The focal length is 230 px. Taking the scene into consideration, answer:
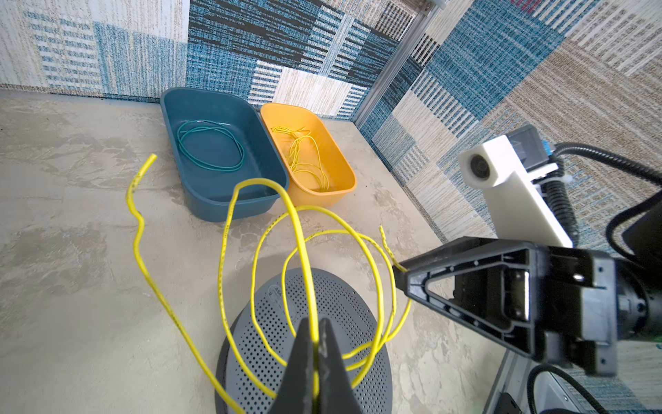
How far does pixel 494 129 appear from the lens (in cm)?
56.4

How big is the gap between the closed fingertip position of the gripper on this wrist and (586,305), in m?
0.16

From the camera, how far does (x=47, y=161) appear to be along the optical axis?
307 mm

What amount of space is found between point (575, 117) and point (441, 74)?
11.73 inches

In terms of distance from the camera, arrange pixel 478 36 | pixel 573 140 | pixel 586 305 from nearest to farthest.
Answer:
pixel 586 305 → pixel 573 140 → pixel 478 36

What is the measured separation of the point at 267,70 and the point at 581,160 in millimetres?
690

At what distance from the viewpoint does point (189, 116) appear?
1.466ft

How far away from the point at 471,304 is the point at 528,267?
0.05m

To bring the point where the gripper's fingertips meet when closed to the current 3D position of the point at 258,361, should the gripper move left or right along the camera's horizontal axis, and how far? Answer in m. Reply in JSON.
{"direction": "left", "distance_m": 0.058}

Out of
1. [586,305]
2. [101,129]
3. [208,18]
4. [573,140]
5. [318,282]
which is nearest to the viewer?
[586,305]

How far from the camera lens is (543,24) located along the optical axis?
47.8cm

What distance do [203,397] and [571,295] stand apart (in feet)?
1.07

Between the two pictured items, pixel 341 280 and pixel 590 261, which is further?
pixel 341 280

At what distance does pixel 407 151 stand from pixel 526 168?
60.9 cm

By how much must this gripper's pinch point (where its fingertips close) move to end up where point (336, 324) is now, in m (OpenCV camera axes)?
(0.024, 0.096, 0.198)

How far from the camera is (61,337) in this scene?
0.23m

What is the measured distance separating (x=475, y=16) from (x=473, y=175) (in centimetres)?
59.9

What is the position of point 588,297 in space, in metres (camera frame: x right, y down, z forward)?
(0.153, 0.052, 0.131)

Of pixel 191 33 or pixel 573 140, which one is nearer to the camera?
pixel 191 33

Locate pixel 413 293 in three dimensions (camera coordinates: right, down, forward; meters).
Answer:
(0.065, 0.060, 0.159)

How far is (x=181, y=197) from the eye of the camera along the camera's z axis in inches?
14.39

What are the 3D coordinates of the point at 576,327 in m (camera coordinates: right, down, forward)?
(0.148, 0.068, 0.133)

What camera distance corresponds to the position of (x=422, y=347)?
0.41m

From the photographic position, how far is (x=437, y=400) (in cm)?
37.1

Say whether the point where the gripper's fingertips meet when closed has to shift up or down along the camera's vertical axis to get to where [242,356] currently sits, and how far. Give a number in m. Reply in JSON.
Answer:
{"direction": "down", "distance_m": 0.093}

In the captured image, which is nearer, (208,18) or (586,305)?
(586,305)

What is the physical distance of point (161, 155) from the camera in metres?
0.39
